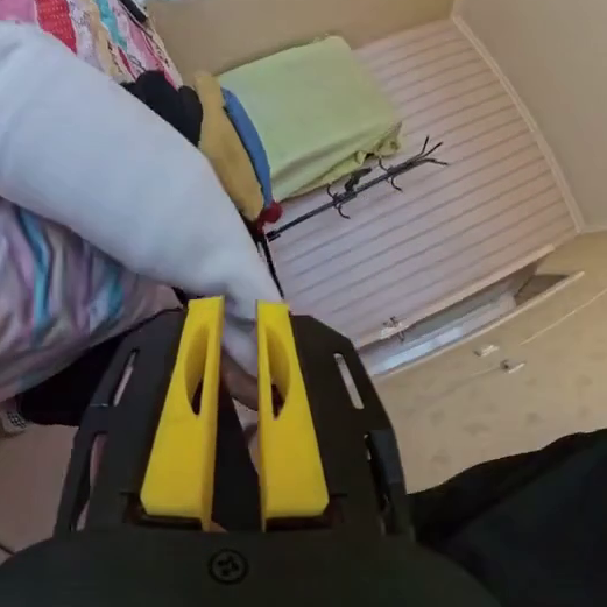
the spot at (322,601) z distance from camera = 41mm
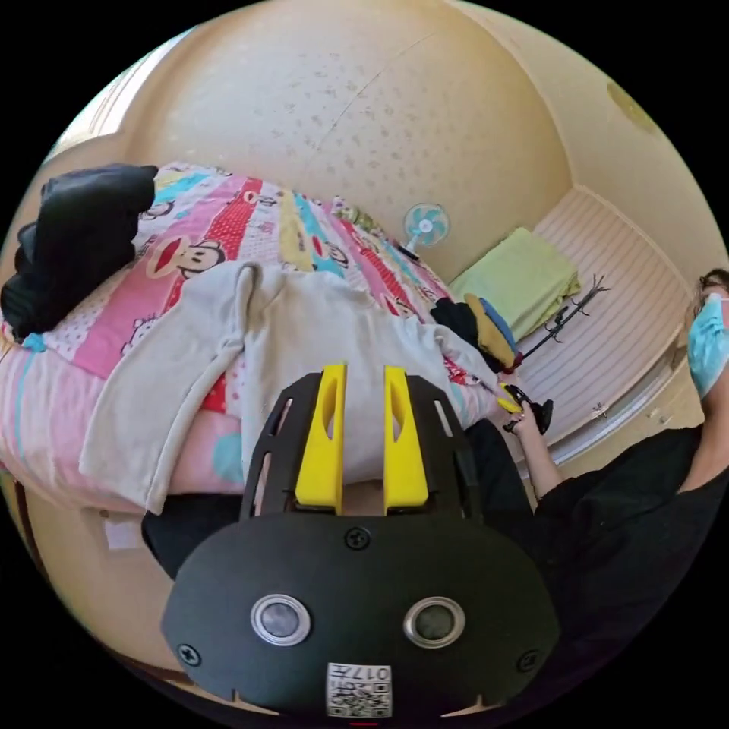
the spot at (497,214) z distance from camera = 1903mm
